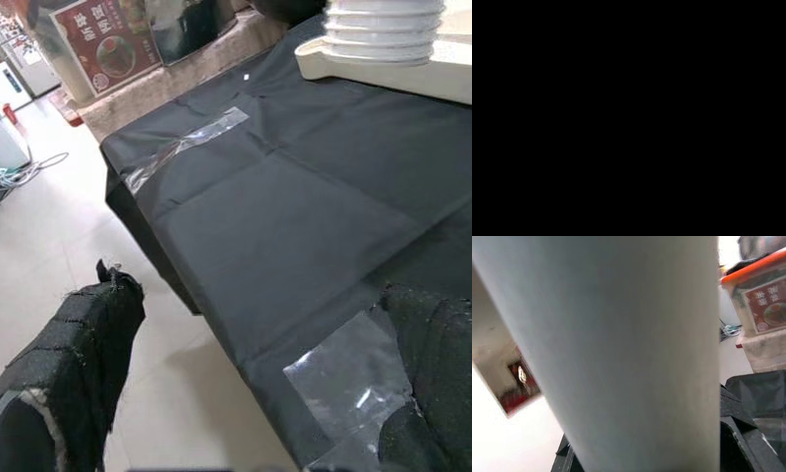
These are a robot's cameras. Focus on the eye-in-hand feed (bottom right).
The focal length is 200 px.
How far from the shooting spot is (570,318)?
44mm

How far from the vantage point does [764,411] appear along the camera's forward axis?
0.44 meters

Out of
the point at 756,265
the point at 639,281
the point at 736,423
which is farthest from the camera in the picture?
the point at 756,265

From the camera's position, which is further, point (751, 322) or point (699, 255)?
point (751, 322)

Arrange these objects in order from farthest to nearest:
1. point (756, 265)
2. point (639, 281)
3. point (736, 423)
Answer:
point (756, 265), point (736, 423), point (639, 281)

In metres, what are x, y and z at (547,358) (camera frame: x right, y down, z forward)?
(-0.021, 0.002, 0.050)

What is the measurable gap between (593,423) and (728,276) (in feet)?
3.03

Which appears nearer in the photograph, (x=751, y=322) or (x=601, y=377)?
(x=601, y=377)

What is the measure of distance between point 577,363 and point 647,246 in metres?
0.03

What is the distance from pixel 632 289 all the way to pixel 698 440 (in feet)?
0.16

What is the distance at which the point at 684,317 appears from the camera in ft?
0.15

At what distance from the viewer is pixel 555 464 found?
2.60 inches

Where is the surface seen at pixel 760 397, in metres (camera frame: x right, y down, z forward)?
(0.322, 0.112, 0.491)

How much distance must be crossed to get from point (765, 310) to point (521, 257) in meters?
0.93

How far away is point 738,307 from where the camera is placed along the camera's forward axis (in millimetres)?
850

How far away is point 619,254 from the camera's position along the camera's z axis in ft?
0.13

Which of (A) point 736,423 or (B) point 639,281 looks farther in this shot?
(A) point 736,423

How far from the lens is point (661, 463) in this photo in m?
0.06

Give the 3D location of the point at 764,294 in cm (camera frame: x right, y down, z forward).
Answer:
(51.1, -21.6, 75.9)

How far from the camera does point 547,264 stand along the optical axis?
0.04 m

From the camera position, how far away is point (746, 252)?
1.20 meters
